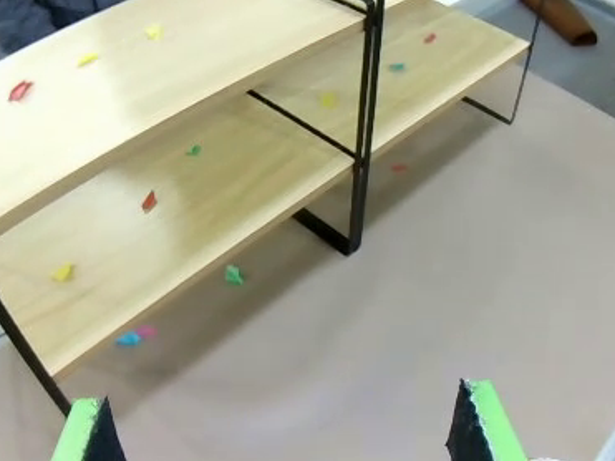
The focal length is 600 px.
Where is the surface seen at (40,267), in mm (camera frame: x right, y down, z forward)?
(-265, 36, 559)

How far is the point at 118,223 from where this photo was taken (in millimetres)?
600

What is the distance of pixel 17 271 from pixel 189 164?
8.74 inches

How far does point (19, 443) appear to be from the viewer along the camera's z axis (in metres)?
0.59

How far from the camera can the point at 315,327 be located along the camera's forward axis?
27.95 inches

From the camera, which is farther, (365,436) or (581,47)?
(581,47)

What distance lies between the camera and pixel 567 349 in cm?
69.1

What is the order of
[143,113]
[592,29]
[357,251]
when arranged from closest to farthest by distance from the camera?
[143,113] < [357,251] < [592,29]

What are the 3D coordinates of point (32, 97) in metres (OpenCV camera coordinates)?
(-0.223, -0.111, 0.449)

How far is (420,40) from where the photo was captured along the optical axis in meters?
0.85

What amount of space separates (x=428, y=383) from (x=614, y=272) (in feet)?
1.10

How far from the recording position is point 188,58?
0.48 m

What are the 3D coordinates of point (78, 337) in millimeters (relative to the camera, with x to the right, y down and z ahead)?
(-204, 95, 505)

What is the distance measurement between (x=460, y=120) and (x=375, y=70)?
1.471 feet

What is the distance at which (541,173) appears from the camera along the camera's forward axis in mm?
901

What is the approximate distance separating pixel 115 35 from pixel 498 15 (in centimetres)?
296.8

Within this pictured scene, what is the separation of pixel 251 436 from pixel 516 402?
30.3cm

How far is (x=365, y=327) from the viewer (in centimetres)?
71.2

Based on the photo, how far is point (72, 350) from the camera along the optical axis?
494 millimetres

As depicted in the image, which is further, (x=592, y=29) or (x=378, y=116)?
(x=592, y=29)

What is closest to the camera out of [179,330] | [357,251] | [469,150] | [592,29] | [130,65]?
[130,65]

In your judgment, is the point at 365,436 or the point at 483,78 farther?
the point at 483,78

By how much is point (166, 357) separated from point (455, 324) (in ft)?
1.14
